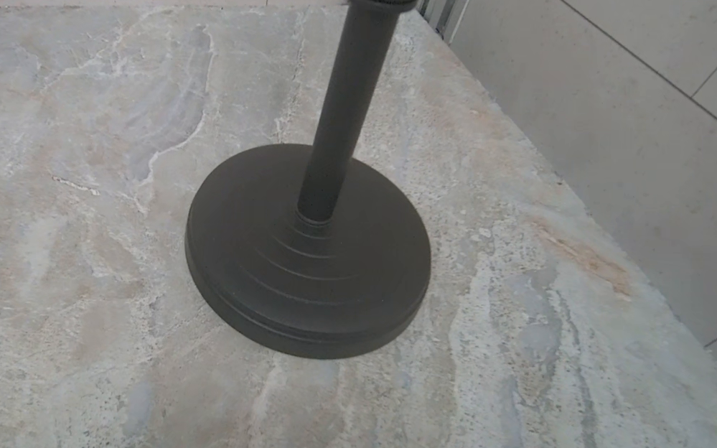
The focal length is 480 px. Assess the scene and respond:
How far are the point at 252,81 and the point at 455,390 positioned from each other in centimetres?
21.3

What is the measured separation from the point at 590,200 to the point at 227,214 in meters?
0.226

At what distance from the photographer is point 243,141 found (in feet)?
0.905

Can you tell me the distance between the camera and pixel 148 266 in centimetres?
20.2

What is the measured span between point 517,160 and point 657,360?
124mm

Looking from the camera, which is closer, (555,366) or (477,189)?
(555,366)

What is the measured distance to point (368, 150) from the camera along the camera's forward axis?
0.981ft

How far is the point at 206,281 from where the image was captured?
0.198 meters

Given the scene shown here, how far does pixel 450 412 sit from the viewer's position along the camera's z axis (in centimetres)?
20.5

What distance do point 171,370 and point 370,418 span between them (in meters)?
0.079

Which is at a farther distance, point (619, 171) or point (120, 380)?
point (619, 171)

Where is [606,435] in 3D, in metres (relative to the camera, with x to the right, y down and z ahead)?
(0.092, 0.078, 0.220)

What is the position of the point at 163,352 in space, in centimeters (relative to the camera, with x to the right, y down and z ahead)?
(-7.8, 4.9, 18.0)

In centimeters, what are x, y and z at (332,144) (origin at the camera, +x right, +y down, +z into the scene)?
(-1.2, -2.8, 19.4)

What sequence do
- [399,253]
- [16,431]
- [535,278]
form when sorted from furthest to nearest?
[535,278], [399,253], [16,431]

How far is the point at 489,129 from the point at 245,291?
0.214 metres

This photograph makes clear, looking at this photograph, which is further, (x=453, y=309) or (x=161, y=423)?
(x=453, y=309)

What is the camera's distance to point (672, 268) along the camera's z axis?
0.297 m

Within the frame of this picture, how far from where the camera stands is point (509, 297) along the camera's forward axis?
0.255 metres

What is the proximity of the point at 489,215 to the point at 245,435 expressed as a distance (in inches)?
6.98

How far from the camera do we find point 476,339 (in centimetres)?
23.3

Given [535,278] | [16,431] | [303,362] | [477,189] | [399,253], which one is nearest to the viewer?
[16,431]

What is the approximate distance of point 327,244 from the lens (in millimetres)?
217
